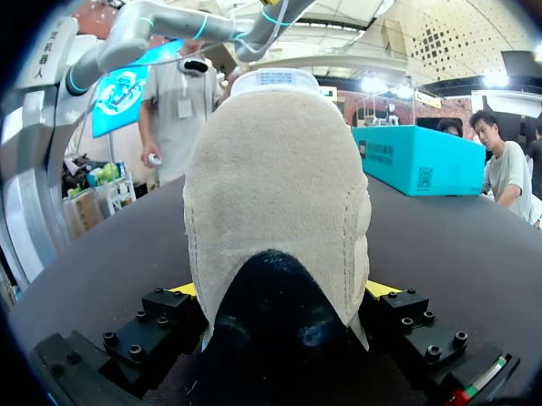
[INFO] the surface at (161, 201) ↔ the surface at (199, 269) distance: 0.40 m.
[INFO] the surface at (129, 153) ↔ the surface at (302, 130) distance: 3.16 m.
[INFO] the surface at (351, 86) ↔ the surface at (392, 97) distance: 1.38 m.
